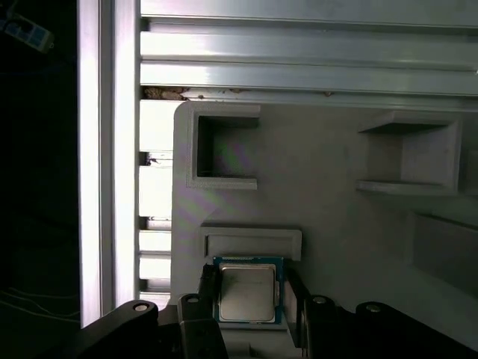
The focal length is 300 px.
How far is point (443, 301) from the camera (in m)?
0.180
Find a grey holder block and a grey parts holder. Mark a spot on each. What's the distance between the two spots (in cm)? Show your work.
Grey holder block: at (219, 241), depth ≈ 16.6 cm
Grey parts holder: at (211, 119), depth ≈ 14.4 cm
Difference in the image plane ≈ 6.4 cm
Depth difference = 16.6 − 14.4 = 2.2 cm
Total distance = √(difference in the image plane² + depth difference²) = √(6.4² + 2.2²) = 6.8 cm
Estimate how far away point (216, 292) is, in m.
0.140
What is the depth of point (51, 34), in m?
0.969
